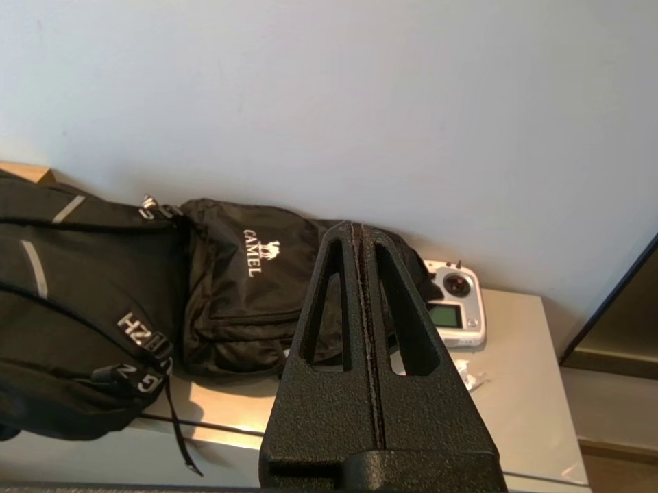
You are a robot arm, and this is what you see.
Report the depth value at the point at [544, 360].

72.7 centimeters

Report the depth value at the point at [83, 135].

69.8 centimeters

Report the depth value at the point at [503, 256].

77.9 centimeters

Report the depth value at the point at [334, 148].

66.6 centimeters

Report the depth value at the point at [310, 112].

62.9 centimeters

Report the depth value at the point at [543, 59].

54.6 centimeters

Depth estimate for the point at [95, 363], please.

47.8 centimeters

